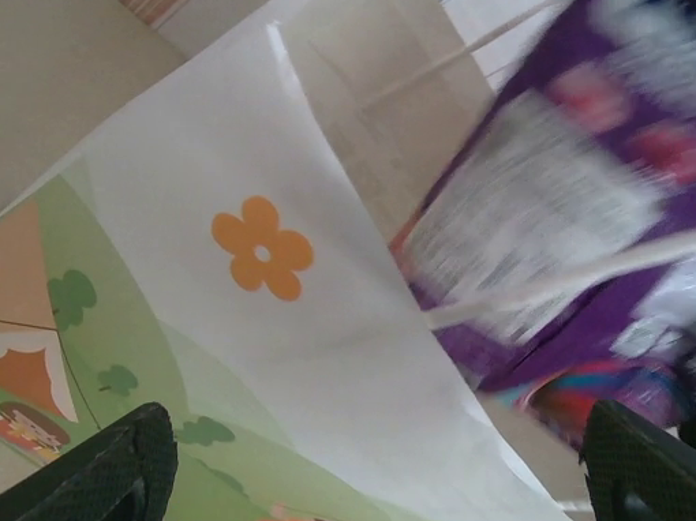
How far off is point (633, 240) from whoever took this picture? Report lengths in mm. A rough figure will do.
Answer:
about 134 millimeters
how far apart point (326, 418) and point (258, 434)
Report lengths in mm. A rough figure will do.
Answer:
about 27 millimeters
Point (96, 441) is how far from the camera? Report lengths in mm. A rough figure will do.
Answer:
about 81 millimeters
